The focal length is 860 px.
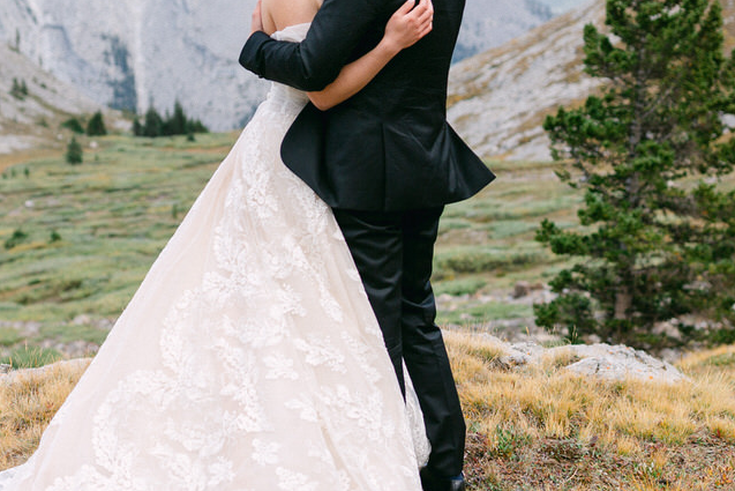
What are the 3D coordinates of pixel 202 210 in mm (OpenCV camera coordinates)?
(-1214, -271, 6267)

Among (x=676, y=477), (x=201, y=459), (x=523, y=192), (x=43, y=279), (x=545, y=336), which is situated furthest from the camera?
(x=523, y=192)

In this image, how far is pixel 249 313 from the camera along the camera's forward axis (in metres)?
6.05

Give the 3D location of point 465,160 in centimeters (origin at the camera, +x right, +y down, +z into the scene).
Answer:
(71, -65, 637)

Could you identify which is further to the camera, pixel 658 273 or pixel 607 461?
pixel 658 273

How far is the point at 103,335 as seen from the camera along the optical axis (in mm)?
26655

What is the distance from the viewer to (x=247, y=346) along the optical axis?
19.8 ft

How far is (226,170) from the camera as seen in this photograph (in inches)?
250

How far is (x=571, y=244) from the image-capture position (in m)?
18.3

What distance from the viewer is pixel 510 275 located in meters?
34.3

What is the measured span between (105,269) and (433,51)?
34428 millimetres

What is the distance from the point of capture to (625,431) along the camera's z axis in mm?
8892

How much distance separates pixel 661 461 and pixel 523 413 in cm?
153

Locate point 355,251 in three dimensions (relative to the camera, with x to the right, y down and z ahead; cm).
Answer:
(-9, 2, 611)

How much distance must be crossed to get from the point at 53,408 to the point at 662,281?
44.4 feet

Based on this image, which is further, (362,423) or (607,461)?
(607,461)

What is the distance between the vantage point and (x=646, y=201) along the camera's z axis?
18487 millimetres

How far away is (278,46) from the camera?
5464 millimetres

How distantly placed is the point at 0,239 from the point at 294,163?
49.8 meters

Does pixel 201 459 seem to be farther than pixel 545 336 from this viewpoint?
No

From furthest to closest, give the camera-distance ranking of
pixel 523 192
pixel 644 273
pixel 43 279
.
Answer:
pixel 523 192
pixel 43 279
pixel 644 273

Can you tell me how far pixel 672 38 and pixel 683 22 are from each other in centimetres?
38

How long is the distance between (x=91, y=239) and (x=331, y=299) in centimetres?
4599
